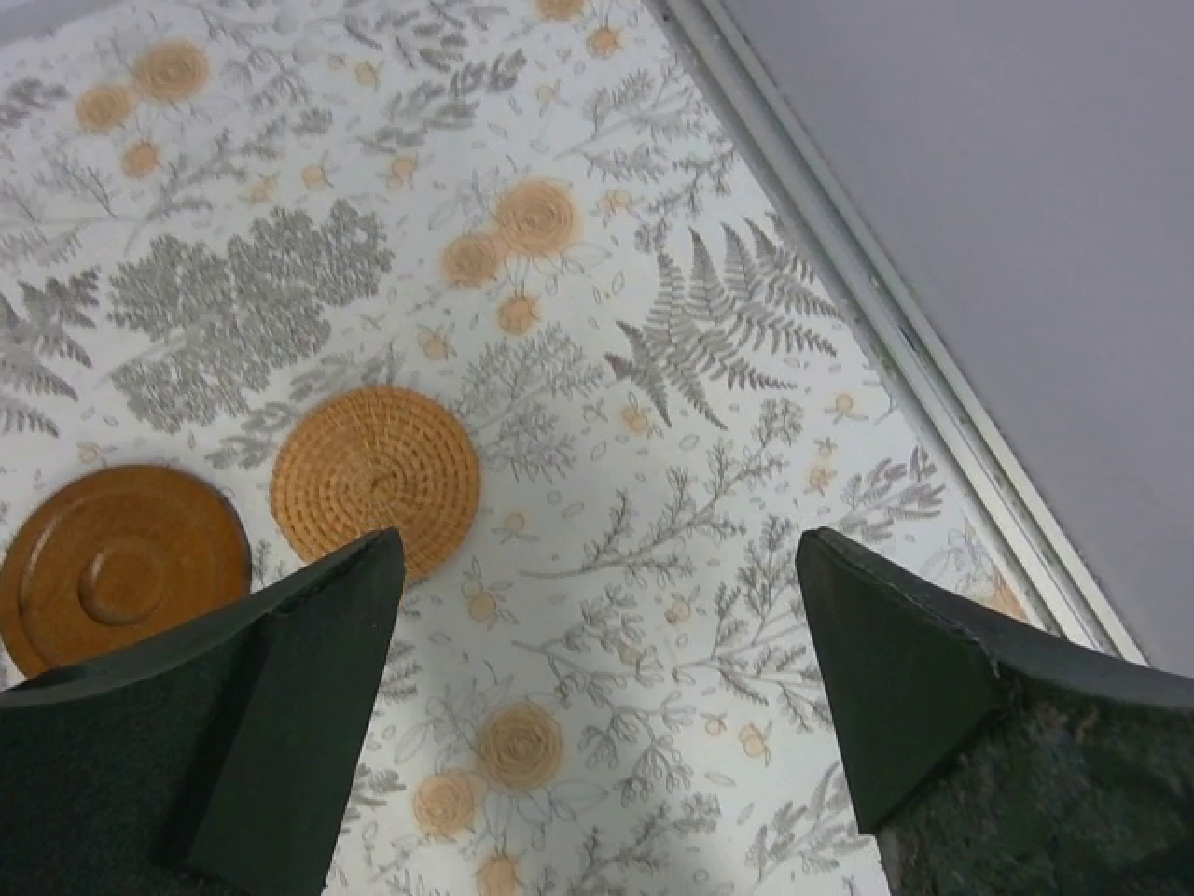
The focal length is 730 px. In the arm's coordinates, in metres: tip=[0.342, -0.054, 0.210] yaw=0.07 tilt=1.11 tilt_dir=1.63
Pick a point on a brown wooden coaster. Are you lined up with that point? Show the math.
Brown wooden coaster: pixel (379, 458)
Where the gripper would land, going straight down: (592, 596)
Offset right in the image ≈ -0.104 m
Offset up in the image ≈ 0.064 m
Image right, in the arm's axes = (cos(yaw), sin(yaw)) = (cos(0.07), sin(0.07)) = (0.998, 0.070)
Image up, in the arm's axes = (-sin(yaw), cos(yaw)) = (-0.070, 0.998)
Move = offset right × image right + offset up × image up = -0.104 × (0.998, 0.070) + 0.064 × (-0.070, 0.998) = (-0.108, 0.057) m
Target = tip + move = (0.342, -0.054) + (-0.108, 0.057) = (0.234, 0.003) m
Distance to move = √((-0.108)² + 0.057²) = 0.122 m
Lined up (within 0.02 m)? 0.122 ≥ 0.02, so no
